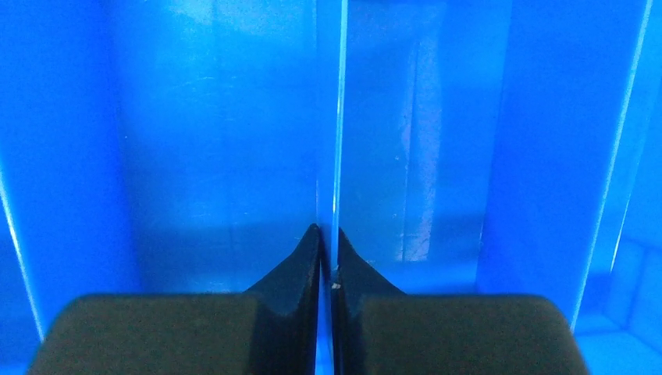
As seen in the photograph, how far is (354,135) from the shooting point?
0.502 ft

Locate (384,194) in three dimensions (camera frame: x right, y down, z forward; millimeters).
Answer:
(25, 2, 161)

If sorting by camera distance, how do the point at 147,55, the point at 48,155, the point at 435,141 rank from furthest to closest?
the point at 435,141, the point at 147,55, the point at 48,155

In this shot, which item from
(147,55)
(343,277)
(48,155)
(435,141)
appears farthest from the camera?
(435,141)

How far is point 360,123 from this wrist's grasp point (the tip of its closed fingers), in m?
0.051

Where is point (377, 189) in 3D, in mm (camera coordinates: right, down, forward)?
(21, -1, 160)

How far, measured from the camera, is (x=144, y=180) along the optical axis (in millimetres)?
150

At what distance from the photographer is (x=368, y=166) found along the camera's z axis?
157mm

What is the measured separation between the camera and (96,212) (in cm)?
13.4

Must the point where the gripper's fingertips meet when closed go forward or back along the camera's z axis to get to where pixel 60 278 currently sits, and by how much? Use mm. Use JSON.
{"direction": "back", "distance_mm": 32}

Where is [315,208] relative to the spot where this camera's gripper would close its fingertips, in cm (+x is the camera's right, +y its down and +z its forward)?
(-0.6, -1.0, 1.1)

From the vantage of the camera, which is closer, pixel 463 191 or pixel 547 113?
pixel 547 113

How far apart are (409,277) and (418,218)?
33mm

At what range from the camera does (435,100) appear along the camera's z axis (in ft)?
0.506

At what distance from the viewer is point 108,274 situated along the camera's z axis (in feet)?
0.463

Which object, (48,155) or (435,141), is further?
(435,141)

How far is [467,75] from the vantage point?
154 millimetres

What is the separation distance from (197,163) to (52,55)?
61 millimetres

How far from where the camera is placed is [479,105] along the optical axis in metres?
0.159

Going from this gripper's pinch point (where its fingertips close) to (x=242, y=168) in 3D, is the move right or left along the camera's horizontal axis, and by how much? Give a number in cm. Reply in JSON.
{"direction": "left", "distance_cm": 3.9}

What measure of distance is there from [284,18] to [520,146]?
118 mm

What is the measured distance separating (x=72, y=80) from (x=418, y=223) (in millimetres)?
156

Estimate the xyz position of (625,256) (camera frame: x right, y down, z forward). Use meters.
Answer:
(0.152, 0.034, 0.172)

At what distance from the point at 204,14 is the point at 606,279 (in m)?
0.236

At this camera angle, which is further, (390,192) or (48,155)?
(390,192)

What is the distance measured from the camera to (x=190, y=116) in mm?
145

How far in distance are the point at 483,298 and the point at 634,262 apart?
0.195 metres
